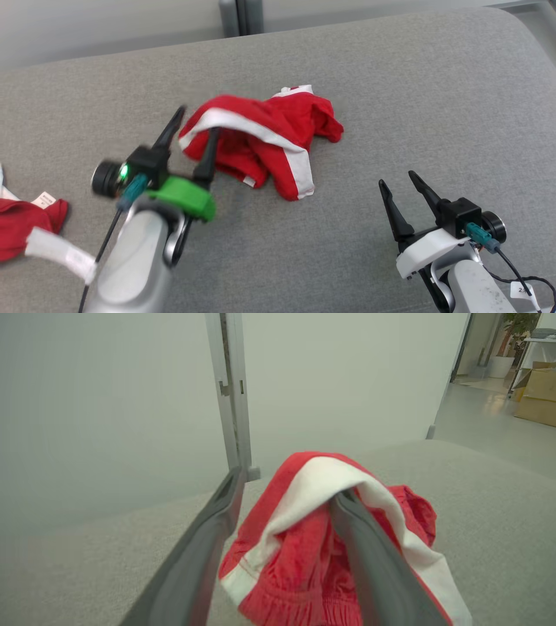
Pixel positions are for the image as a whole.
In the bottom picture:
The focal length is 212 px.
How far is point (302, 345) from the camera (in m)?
0.576
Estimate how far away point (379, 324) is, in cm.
65.3
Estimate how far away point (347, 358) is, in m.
0.658
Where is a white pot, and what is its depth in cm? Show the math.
Location: (499, 366)
Edges: (499, 378), (500, 356)
Size in the image = √((500 - 499)² + (378 - 356)²) = 22 px
Physical size ≈ 36.4 cm
Depth = focal length · physical size / size in the image = 212 · 36.4 / 22 = 350.8 cm
